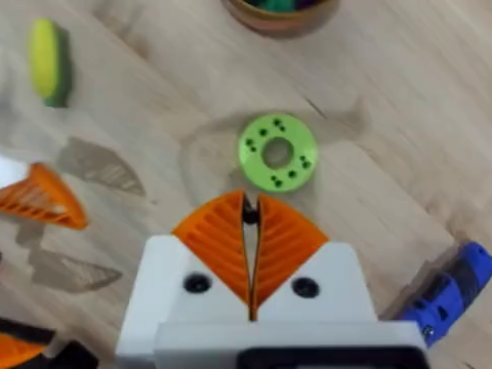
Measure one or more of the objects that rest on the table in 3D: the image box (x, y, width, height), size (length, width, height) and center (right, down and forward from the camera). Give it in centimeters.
- yellow green sponge: [30, 18, 42, 90]; [8.8, 3.4, 3.2]; [-20.9, -13.0, 40.1] cm
- green ring: [239, 114, 79, 79]; [9.0, 8.6, 2.2]; [3.7, -3.7, 43.8] cm

